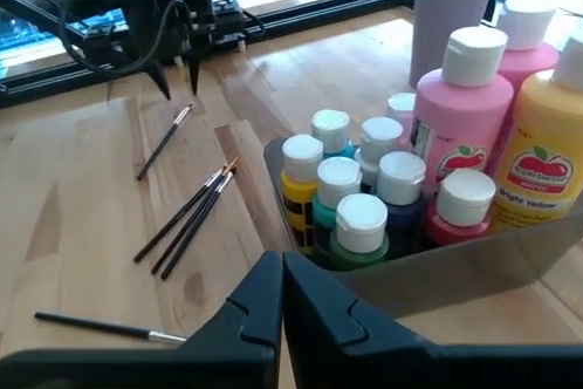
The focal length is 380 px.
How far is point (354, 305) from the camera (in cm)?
7.0
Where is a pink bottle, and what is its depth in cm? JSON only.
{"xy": [465, 94], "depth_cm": 20.8}
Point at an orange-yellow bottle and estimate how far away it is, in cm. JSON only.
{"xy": [563, 135], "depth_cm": 19.6}
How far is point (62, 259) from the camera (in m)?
0.352
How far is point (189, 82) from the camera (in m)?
0.578
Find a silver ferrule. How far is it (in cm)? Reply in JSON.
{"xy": [160, 338], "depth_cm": 28.1}
